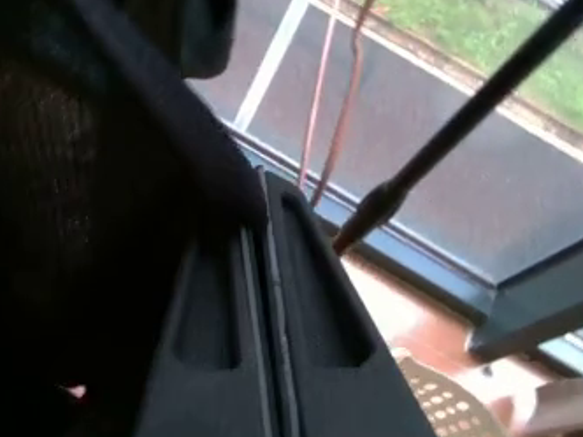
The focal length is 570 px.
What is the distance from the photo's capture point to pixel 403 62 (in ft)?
4.014

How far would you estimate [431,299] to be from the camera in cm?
162.3

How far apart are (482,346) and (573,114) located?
0.634 m

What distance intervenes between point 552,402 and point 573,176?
55.6 centimetres

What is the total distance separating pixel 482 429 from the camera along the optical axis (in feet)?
3.931

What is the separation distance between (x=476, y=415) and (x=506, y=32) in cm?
73.1

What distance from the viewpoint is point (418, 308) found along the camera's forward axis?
1.601 meters

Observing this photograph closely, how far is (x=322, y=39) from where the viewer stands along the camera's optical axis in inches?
49.27

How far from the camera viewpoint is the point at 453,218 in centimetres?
150.0

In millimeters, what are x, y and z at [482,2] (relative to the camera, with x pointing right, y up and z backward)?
(337, 387, -1075)

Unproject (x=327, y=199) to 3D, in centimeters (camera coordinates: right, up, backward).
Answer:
(9.2, 5.0, -154.7)

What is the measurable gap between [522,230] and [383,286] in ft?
1.202

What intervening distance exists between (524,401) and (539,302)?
0.315m

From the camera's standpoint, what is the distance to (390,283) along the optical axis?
160.3cm

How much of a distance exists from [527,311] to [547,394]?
0.237 m

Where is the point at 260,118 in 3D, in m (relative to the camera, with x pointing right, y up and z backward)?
(-0.081, 0.259, -1.490)

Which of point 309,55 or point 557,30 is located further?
point 309,55

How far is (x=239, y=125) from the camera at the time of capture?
1.529 meters

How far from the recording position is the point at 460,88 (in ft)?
3.994

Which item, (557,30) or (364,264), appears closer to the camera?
(557,30)
